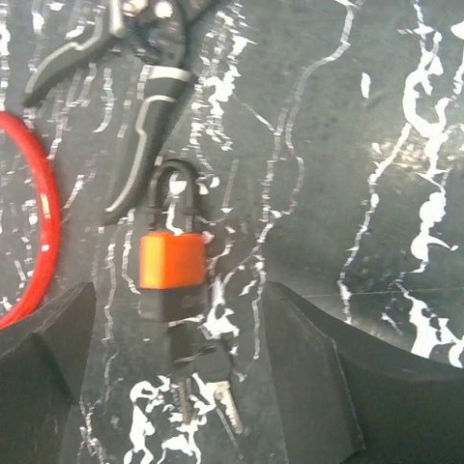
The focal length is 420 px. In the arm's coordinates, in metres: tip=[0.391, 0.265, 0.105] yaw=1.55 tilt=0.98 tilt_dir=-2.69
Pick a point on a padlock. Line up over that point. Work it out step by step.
Padlock: pixel (170, 264)
Going straight down, the gripper lands at: (255, 264)
Offset right in the picture ~ -0.028 m
Offset up in the picture ~ 0.002 m
Picture right, in the arm's axes = (cos(yaw), sin(yaw)) = (cos(1.55), sin(1.55)) = (0.021, 1.000)
Picture up, in the arm's axes = (-sin(yaw), cos(yaw)) = (-1.000, 0.021)
Move = offset right * picture right + offset up * picture up = -0.028 * (0.021, 1.000) + 0.002 * (-1.000, 0.021) = (-0.003, -0.028) m
Target = tip + move = (0.391, 0.265) + (-0.003, -0.028) = (0.388, 0.237) m
Distance to move = sqrt((-0.003)**2 + (-0.028)**2) = 0.028 m
Lined up to begin with (within 0.02 m)? 0.028 >= 0.02, so no
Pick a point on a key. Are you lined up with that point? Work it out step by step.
Key: pixel (198, 361)
Going straight down, the gripper lands at: (255, 264)
Offset right in the picture ~ -0.037 m
Offset up in the picture ~ -0.059 m
Picture right, in the arm's axes = (cos(yaw), sin(yaw)) = (cos(1.55), sin(1.55)) = (0.021, 1.000)
Picture up, in the arm's axes = (-sin(yaw), cos(yaw)) = (-1.000, 0.021)
Move = offset right * picture right + offset up * picture up = -0.037 * (0.021, 1.000) + (-0.059) * (-1.000, 0.021) = (0.058, -0.038) m
Target = tip + move = (0.391, 0.265) + (0.058, -0.038) = (0.449, 0.227) m
Distance to move = sqrt(0.058**2 + (-0.038)**2) = 0.069 m
Lined up (within 0.02 m)? 0.069 >= 0.02, so no
